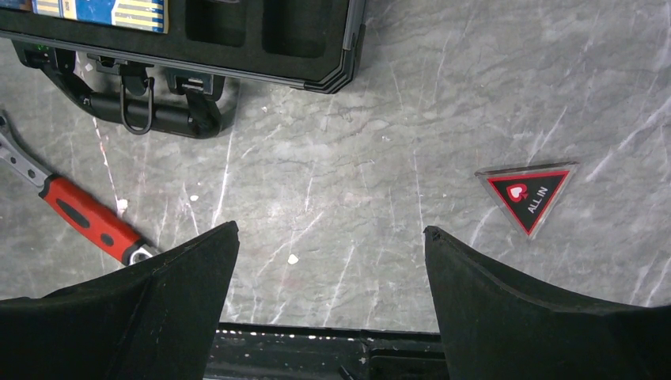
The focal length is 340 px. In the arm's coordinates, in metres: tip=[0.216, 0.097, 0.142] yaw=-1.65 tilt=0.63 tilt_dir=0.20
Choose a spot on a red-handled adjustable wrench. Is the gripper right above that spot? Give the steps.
Red-handled adjustable wrench: at (89, 217)
Going straight down, the gripper lands at: (368, 167)
Gap right in the image ≈ -0.262 m
Gap up in the image ≈ -0.054 m
Image right, in the arm's axes = (cos(yaw), sin(yaw)) = (cos(-1.65), sin(-1.65)) = (-0.079, -0.997)
Image up, in the arm's axes = (-sin(yaw), cos(yaw)) = (0.997, -0.079)
Move = gap right × image right + gap up × image up = -0.262 × (-0.079, -0.997) + (-0.054) × (0.997, -0.079) = (-0.033, 0.265) m
New position = tip + move = (0.216, 0.097) + (-0.033, 0.265) = (0.183, 0.362) m
Distance to move = √((-0.033)² + 0.265²) = 0.267 m
Lined up (within 0.02 m)? 0.267 ≥ 0.02, so no
